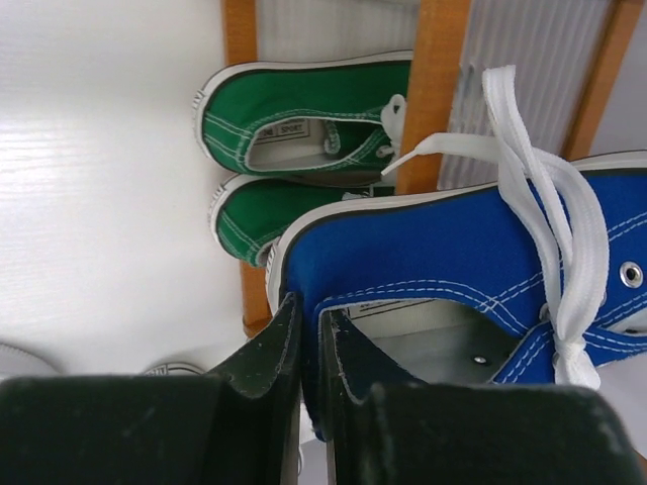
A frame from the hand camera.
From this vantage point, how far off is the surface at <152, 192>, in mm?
282 millimetres
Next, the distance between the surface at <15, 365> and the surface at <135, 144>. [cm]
17.7 centimetres
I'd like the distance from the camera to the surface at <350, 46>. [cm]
29.8 centimetres
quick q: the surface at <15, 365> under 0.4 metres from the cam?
yes
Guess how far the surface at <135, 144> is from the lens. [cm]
26.3 centimetres
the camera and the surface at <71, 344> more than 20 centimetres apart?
yes
